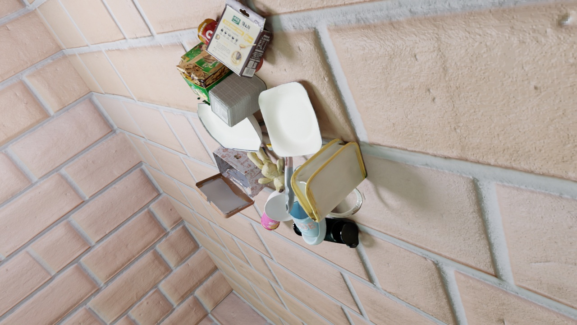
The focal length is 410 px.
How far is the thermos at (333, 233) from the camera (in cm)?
119.5
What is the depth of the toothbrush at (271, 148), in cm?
96.7
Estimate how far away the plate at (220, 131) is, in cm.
116.8
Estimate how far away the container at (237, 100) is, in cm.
101.0
